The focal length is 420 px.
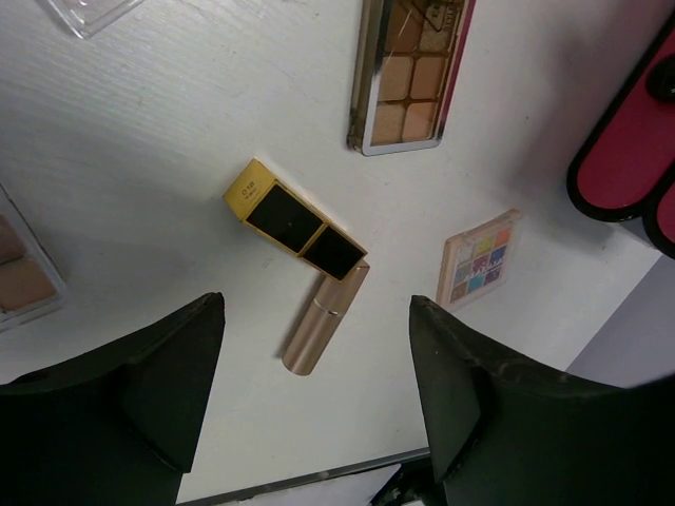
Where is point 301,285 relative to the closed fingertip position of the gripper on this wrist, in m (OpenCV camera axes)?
(-0.011, -0.001, 0.085)

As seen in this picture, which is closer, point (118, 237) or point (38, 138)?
point (38, 138)

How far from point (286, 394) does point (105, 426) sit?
0.735 ft

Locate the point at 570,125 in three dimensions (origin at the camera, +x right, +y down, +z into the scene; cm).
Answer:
(17.0, -9.3, 29.0)

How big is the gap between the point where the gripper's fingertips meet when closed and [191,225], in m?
0.07

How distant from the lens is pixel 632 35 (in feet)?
0.89

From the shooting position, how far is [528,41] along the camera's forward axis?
225 millimetres

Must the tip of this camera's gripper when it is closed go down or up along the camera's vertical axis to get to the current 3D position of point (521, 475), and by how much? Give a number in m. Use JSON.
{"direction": "down", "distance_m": 0.018}

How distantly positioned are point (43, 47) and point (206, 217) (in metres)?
0.08

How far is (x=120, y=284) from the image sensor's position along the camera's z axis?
17.5 cm

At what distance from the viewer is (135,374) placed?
8.4cm

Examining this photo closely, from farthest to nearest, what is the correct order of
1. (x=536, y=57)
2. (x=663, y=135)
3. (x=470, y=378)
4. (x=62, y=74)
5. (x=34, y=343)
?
1. (x=663, y=135)
2. (x=536, y=57)
3. (x=34, y=343)
4. (x=62, y=74)
5. (x=470, y=378)

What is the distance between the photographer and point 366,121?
0.607 feet

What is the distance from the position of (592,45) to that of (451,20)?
5.22 inches

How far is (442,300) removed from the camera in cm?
32.5

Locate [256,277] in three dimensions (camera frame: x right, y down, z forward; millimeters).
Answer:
(-37, 11, 214)

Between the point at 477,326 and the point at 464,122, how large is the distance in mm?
221

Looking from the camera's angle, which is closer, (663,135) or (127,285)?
(127,285)

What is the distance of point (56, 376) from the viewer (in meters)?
0.07

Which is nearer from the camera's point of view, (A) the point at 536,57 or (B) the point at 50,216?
(B) the point at 50,216

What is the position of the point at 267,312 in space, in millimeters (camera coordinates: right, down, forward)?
(-35, 31, 232)

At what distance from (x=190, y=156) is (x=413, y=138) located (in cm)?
11.1

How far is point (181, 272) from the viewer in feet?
0.62

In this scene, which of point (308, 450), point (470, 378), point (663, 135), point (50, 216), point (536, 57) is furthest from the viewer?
point (308, 450)

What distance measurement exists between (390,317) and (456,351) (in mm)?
212

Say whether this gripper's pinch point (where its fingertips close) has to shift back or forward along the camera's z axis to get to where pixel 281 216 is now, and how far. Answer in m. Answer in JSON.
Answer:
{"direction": "forward", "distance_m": 0.025}

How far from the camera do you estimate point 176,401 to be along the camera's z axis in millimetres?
105
